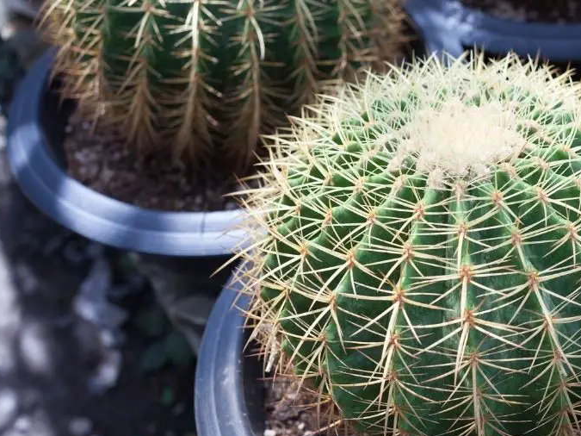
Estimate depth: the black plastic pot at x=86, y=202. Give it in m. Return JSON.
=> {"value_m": 0.884}
